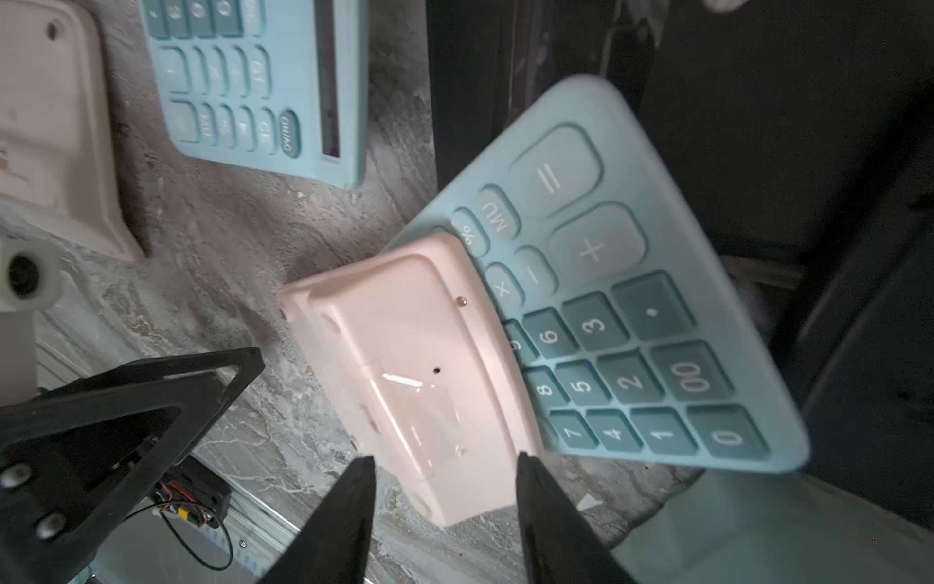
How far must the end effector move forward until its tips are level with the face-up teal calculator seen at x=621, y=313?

0.8 in

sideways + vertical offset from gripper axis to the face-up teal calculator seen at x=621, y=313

2.0 in right, then 1.5 in up

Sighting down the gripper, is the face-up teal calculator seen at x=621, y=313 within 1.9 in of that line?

Nope

